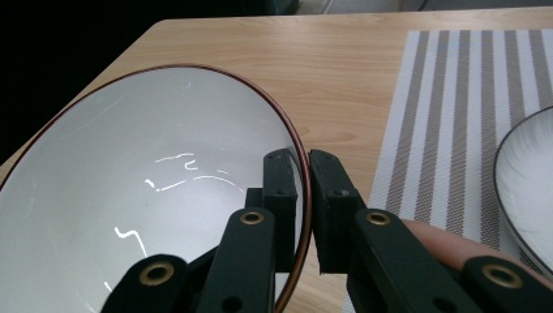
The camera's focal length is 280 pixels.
Estimate, in the real 3D scene, the distance from the white plate seen at (526, 189) to the striped placemat seen at (450, 98). Reply in plain English. About 117 mm.
Distance from camera to the surface at (446, 185) minus distance to the surface at (120, 174): what is it? Reply in plain English. The surface at (446, 185) is 62 mm farther back.
So how far away from us is the striped placemat seen at (450, 98) in this picture? Reply in plain English. Roughly 292 mm from the viewpoint.
Compute the depth of the surface at (101, 115) in camera coordinates. Reply in plain English. It's roughly 164 mm from the lens.
How far apart, point to point, are the surface at (412, 41) and the surface at (101, 115)? Reply in plain English. The distance is about 364 mm.
Checking: how far is the surface at (178, 248) from my camera right now? Reply in plain English. Around 175 mm.
